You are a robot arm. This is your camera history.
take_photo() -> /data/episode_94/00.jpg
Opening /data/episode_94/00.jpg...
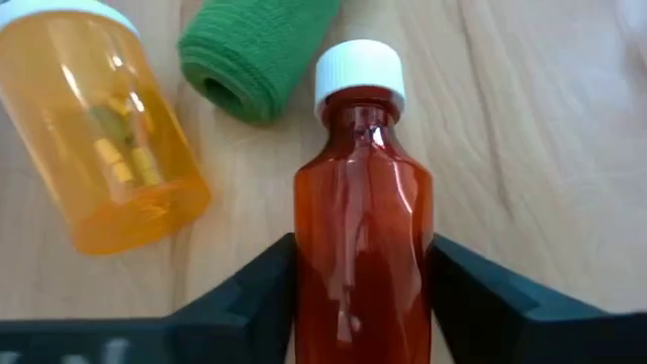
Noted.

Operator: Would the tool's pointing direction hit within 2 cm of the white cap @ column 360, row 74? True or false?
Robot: false
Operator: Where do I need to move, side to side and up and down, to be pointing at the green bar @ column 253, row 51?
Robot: 3.4 cm to the left, then 6.0 cm up
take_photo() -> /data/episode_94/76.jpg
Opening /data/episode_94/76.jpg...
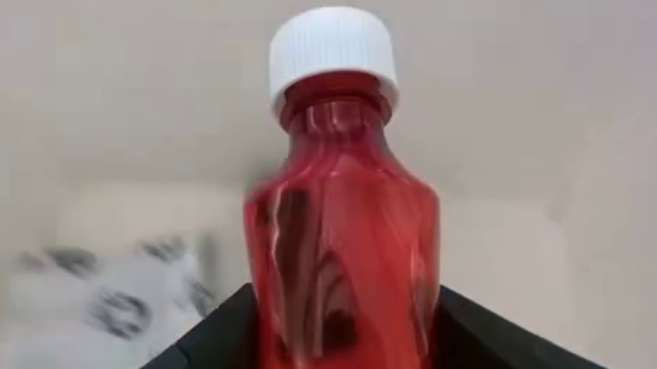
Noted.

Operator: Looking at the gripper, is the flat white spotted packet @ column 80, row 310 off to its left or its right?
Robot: left
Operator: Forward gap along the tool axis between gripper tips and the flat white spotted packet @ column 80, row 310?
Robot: 13.9 cm
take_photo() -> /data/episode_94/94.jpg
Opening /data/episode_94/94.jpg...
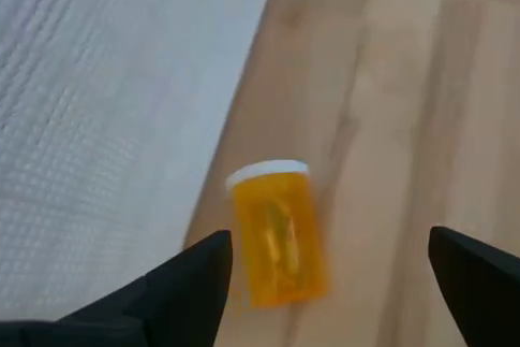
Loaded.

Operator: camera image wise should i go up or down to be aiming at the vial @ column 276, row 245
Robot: down
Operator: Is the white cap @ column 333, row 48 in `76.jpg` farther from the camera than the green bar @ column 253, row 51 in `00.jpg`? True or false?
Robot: false
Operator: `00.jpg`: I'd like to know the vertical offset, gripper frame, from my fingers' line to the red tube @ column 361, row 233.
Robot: 1.6 cm up
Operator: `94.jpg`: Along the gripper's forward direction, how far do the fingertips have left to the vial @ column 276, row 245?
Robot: 4.8 cm
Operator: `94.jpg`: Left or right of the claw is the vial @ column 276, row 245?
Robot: left
